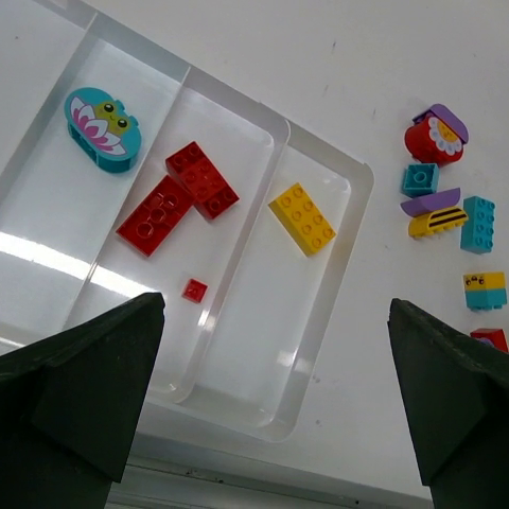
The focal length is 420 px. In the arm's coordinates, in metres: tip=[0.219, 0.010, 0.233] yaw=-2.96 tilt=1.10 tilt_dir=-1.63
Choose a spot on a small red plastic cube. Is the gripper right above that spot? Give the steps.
Small red plastic cube: at (195, 291)
Spot straight below the gripper: (172, 317)
Offset right in the image ≈ 0.017 m
Offset up in the image ≈ 0.022 m
Image right, in the arm's axes = (cos(yaw), sin(yaw)) = (cos(-2.96), sin(-2.96)) = (-0.984, -0.181)
Image up, in the arm's axes = (-sin(yaw), cos(yaw)) = (0.181, -0.984)
Move = offset right × image right + offset up × image up = 0.017 × (-0.984, -0.181) + 0.022 × (0.181, -0.984) = (-0.013, -0.025) m
Goal = tip + move = (0.219, 0.010) + (-0.013, -0.025) = (0.206, -0.015) m
Distance to move = √((-0.013)² + (-0.025)²) = 0.028 m
Lined up (within 0.02 m)? 0.028 ≥ 0.02, so no
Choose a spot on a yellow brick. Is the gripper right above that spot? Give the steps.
Yellow brick: at (294, 207)
Spot straight below the gripper: (172, 317)
Offset right in the image ≈ 0.103 m
Offset up in the image ≈ 0.104 m
Image right, in the arm's axes = (cos(yaw), sin(yaw)) = (cos(-2.96), sin(-2.96)) = (-0.984, -0.181)
Image up, in the arm's axes = (-sin(yaw), cos(yaw)) = (0.181, -0.984)
Move = offset right × image right + offset up × image up = 0.103 × (-0.984, -0.181) + 0.104 × (0.181, -0.984) = (-0.083, -0.121) m
Goal = tip + move = (0.219, 0.010) + (-0.083, -0.121) = (0.136, -0.111) m
Distance to move = √((-0.083)² + (-0.121)²) = 0.147 m
Lined up (within 0.02 m)? 0.147 ≥ 0.02, so no
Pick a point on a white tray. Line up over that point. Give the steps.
White tray: at (41, 262)
Spot straight below the gripper: (172, 317)
Offset right in the image ≈ -0.100 m
Offset up in the image ≈ 0.040 m
Image right, in the arm's axes = (cos(yaw), sin(yaw)) = (cos(-2.96), sin(-2.96)) = (-0.984, -0.181)
Image up, in the arm's axes = (-sin(yaw), cos(yaw)) = (0.181, -0.984)
Move = offset right × image right + offset up × image up = -0.100 × (-0.984, -0.181) + 0.040 × (0.181, -0.984) = (0.106, -0.021) m
Goal = tip + move = (0.219, 0.010) + (0.106, -0.021) = (0.325, -0.011) m
Distance to move = √(0.106² + (-0.021)²) = 0.108 m
Lined up before moving (within 0.02 m)? 0.108 ≥ 0.02, so no
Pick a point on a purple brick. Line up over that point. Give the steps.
Purple brick: at (425, 204)
Spot straight below the gripper: (172, 317)
Offset right in the image ≈ 0.255 m
Offset up in the image ≈ 0.124 m
Image right, in the arm's axes = (cos(yaw), sin(yaw)) = (cos(-2.96), sin(-2.96)) = (-0.984, -0.181)
Image up, in the arm's axes = (-sin(yaw), cos(yaw)) = (0.181, -0.984)
Move = offset right × image right + offset up × image up = 0.255 × (-0.984, -0.181) + 0.124 × (0.181, -0.984) = (-0.228, -0.168) m
Goal = tip + move = (0.219, 0.010) + (-0.228, -0.168) = (-0.009, -0.158) m
Distance to move = √((-0.228)² + (-0.168)²) = 0.283 m
Lined up before moving (within 0.02 m)? 0.283 ≥ 0.02, so no
